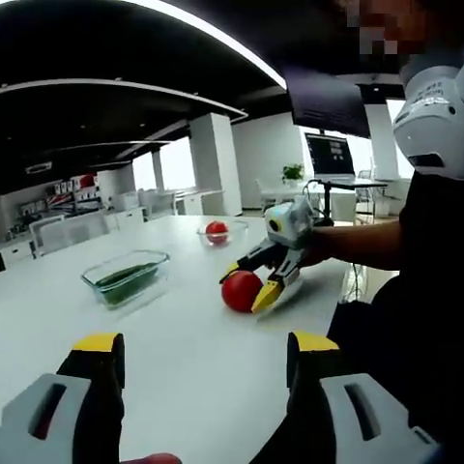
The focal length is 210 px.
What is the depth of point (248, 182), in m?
5.054
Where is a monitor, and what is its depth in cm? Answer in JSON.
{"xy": [330, 154], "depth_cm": 86.5}
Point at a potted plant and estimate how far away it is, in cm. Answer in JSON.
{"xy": [291, 171], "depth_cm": 272.2}
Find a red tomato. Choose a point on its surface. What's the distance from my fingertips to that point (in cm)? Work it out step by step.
Where the fingertips would meet: at (200, 315), depth ≈ 12.4 cm
Red tomato: at (242, 287), depth ≈ 30.9 cm
Ahead = object depth − fingertip depth = 30.9 − 12.4 = 18.5 cm
Right of the fingertips ≈ 6.1 cm
Down from the fingertips ≈ 3.0 cm
Total distance = √(ahead² + right² + down²) = √(18.5² + 6.1² + 3.0²) = 19.7 cm
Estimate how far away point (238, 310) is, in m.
0.317
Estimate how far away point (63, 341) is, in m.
0.250
